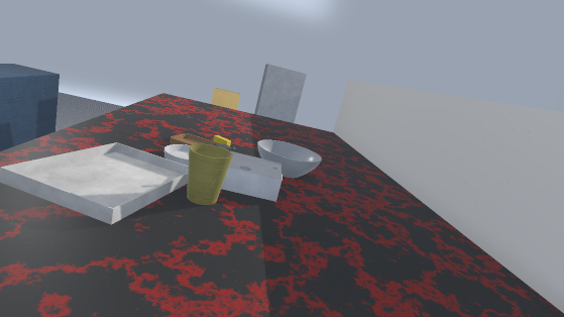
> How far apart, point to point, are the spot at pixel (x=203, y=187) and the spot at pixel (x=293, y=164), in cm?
~30.0 cm
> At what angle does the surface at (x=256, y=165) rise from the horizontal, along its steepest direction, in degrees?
~0 deg
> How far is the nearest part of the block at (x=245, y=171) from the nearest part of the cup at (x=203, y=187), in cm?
~3.1 cm
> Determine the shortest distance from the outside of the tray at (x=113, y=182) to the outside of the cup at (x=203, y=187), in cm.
~2.4 cm
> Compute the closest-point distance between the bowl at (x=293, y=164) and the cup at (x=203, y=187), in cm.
~21.0 cm
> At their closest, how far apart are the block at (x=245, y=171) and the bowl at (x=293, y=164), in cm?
~1.1 cm
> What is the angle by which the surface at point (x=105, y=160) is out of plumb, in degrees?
~88 deg
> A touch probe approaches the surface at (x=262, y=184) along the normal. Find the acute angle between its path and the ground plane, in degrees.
~0 deg
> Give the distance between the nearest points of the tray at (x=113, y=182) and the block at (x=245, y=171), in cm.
~3.2 cm
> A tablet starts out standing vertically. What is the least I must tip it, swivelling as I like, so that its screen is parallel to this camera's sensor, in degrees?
~15 deg
